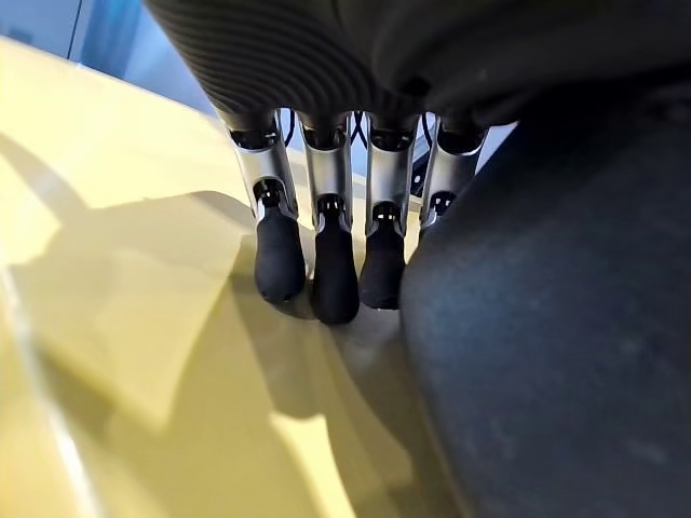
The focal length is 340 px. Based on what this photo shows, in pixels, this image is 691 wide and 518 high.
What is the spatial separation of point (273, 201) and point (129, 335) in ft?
0.191

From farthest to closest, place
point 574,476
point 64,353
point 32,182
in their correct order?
1. point 32,182
2. point 64,353
3. point 574,476

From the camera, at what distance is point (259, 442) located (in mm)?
72

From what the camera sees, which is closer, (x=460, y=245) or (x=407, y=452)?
(x=460, y=245)

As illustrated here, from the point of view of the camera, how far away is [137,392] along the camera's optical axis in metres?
0.070

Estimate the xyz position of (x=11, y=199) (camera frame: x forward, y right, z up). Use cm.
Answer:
(10.7, -10.9, 2.5)

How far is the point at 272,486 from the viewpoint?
6.6 cm

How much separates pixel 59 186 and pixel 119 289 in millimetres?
66

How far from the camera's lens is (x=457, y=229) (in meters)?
0.067

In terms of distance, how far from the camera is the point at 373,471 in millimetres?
78

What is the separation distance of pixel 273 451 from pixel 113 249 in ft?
0.268

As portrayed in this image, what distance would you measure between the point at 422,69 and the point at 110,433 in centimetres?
8.4

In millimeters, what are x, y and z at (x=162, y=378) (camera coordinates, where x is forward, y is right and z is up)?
(75, -42, -22)

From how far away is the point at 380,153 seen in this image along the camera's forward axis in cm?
11.8

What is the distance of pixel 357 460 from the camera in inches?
3.10

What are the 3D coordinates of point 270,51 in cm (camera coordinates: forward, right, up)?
(6.1, -1.5, 4.1)

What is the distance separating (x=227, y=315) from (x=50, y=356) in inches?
1.61

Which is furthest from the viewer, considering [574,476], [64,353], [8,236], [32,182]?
[32,182]

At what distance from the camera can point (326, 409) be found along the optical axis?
0.088 meters

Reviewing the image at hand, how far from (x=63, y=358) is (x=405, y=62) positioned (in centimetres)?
8.7

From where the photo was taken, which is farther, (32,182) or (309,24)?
(32,182)

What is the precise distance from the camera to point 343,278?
11.8cm
